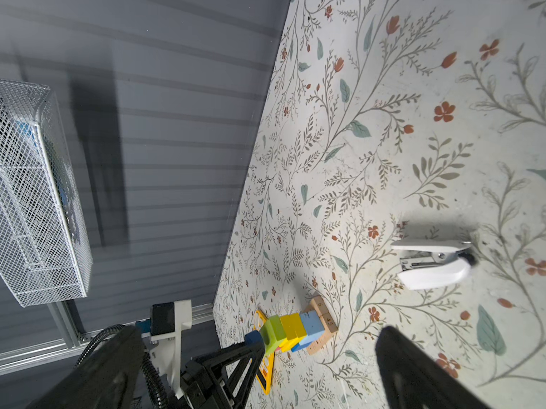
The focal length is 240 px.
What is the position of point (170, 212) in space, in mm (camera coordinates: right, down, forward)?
(-270, 20, 615)

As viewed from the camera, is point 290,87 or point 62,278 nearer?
point 290,87

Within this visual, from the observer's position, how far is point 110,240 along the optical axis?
0.59 meters

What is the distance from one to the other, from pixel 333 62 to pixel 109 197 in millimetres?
512

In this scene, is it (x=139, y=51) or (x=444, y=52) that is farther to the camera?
(x=139, y=51)

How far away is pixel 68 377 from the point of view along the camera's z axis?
0.06 metres

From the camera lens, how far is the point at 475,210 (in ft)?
0.66

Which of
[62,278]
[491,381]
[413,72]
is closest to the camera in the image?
[491,381]

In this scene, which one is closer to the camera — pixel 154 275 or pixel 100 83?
pixel 100 83

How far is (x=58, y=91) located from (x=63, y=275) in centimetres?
30.8

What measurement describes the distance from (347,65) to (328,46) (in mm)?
49

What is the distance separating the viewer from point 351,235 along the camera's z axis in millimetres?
311

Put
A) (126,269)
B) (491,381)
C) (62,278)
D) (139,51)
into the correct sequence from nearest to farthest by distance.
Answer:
(491,381) → (139,51) → (62,278) → (126,269)

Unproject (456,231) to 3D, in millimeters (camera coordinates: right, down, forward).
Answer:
(154, 21, 211)

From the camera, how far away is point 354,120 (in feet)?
0.97

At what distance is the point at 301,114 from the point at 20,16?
0.41 metres

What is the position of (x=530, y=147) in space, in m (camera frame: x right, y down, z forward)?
(0.173, -0.036, 0.171)

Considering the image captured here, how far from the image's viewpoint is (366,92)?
0.28m

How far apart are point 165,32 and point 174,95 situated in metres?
0.10

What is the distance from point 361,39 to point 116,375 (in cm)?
34.5

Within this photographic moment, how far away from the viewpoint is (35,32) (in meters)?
0.32

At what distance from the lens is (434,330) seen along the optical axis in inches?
9.09

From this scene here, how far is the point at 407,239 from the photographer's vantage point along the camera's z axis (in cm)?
24.8
